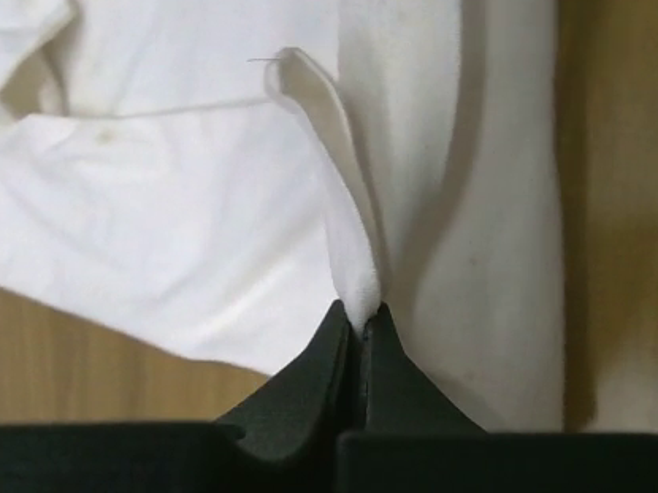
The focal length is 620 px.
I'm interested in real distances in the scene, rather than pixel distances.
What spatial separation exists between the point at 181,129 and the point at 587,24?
0.607 ft

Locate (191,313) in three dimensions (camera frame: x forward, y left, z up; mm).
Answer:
(292, 63, -30)

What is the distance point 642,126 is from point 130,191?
0.793 feet

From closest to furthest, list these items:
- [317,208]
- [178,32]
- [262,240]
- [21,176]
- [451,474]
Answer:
[451,474]
[317,208]
[262,240]
[178,32]
[21,176]

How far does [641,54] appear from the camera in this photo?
162mm

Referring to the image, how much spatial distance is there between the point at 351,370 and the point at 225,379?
0.194 m

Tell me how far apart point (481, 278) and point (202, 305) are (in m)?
0.156

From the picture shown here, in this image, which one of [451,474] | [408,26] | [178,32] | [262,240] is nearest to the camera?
[451,474]

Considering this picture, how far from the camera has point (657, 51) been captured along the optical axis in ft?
0.523

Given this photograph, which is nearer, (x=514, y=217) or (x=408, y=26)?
(x=408, y=26)

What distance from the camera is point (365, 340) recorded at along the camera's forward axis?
117 millimetres

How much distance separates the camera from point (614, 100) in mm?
168

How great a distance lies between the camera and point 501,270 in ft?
0.553

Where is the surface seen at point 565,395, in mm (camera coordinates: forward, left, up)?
(187, -73, -46)

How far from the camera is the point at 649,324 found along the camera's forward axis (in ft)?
0.555

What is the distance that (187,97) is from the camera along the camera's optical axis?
0.284 m

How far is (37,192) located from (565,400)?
0.316 meters

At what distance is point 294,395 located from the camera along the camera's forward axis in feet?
0.296

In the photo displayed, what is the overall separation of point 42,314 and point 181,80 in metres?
0.190

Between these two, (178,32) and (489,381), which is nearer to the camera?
(489,381)

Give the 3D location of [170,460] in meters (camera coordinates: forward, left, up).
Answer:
(0.033, 0.008, -0.011)

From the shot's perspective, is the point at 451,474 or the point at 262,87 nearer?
the point at 451,474

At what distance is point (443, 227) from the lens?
0.519ft
